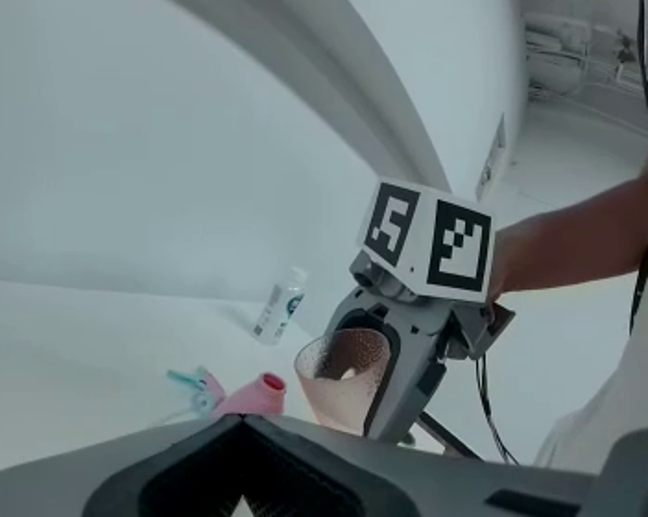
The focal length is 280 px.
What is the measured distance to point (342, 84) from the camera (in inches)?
30.19

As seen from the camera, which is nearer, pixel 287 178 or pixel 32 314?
pixel 32 314

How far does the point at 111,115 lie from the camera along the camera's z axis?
0.362 metres

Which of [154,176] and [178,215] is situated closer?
[154,176]

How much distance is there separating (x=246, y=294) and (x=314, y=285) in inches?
12.86

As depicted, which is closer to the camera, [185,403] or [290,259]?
[185,403]

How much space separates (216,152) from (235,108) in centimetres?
10.7

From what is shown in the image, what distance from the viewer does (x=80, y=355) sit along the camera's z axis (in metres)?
0.256

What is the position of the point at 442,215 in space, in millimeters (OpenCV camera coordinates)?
(73, -27, 175)

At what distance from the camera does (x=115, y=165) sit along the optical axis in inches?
15.65

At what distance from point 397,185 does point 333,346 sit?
15.2cm

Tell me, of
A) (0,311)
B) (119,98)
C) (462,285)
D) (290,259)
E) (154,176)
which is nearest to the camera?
(462,285)

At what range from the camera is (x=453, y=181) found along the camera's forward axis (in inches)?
51.88

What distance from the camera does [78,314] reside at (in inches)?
12.44

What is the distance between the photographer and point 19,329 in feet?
0.702

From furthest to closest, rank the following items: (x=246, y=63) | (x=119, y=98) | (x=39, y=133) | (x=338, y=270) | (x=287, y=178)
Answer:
(x=338, y=270) > (x=287, y=178) > (x=246, y=63) > (x=119, y=98) > (x=39, y=133)

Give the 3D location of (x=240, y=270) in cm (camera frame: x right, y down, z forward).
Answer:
(-22.6, 3.2, 74.2)

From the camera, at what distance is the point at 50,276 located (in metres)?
0.356

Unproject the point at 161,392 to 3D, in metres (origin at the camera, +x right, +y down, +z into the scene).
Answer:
(-0.204, 0.177, 0.294)

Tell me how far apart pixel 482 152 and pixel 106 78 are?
180.0 centimetres

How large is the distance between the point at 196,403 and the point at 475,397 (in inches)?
96.99

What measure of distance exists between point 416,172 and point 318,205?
0.697 meters

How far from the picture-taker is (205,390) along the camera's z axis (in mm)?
334
